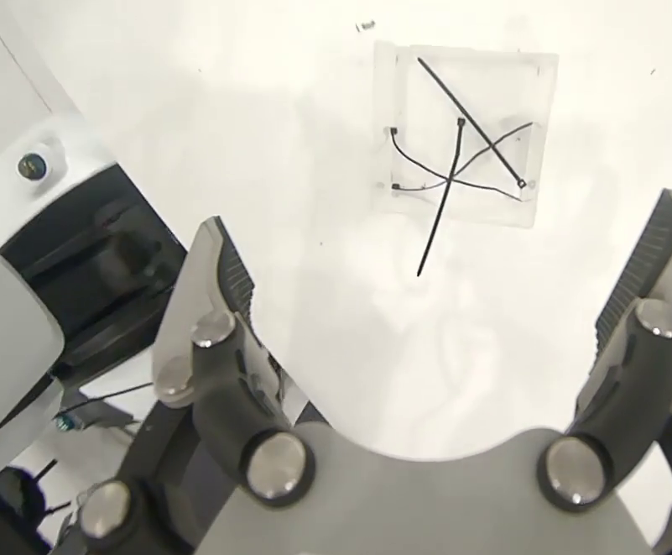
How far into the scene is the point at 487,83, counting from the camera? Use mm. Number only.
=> 205
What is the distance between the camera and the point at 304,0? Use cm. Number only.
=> 21.7
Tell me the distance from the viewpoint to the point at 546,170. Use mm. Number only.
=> 217
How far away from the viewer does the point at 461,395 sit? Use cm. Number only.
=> 30.9
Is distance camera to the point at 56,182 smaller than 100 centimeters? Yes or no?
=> Yes
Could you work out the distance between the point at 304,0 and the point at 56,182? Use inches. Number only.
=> 26.4
